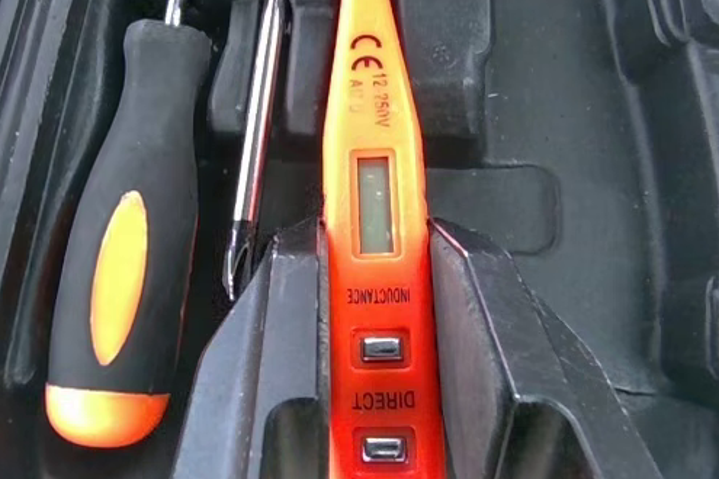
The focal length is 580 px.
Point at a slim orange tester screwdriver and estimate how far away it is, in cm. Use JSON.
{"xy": [378, 221], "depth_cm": 9.1}
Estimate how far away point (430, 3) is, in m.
0.113
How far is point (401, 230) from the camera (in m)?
0.090
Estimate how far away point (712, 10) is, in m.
0.102
